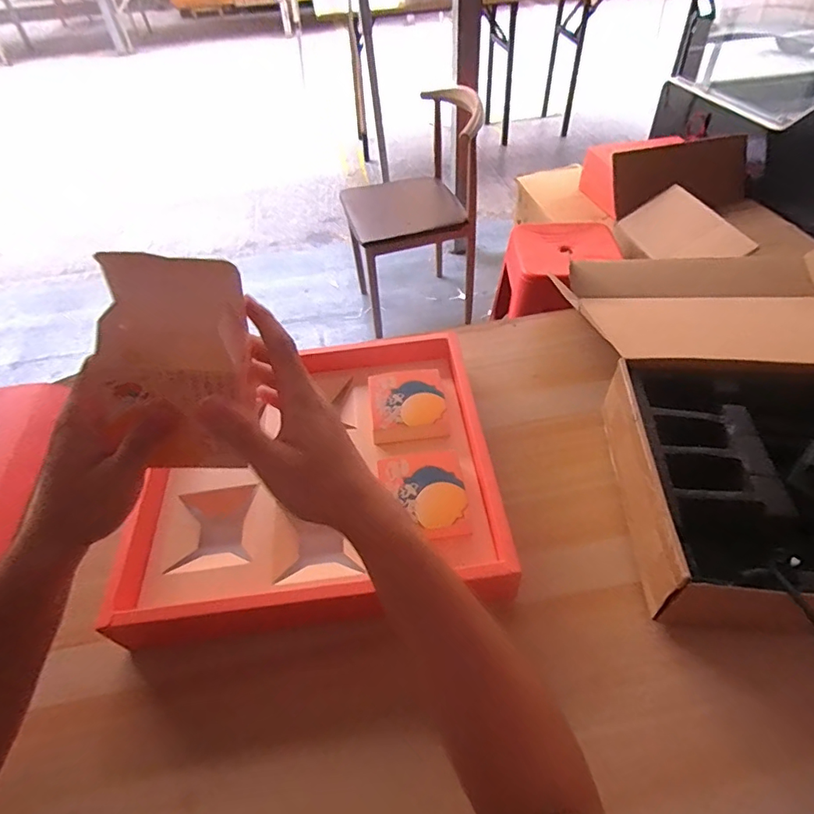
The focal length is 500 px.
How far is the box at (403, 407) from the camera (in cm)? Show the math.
Endpoints: (370, 410), (447, 401)
Real size ≈ 9.1 cm
Size in the image = √((447 - 370)² + (410 - 401)²) = 78 px
Depth = focal length × real size / size in the image = 500 × 9.1 / 78 = 58.3 cm
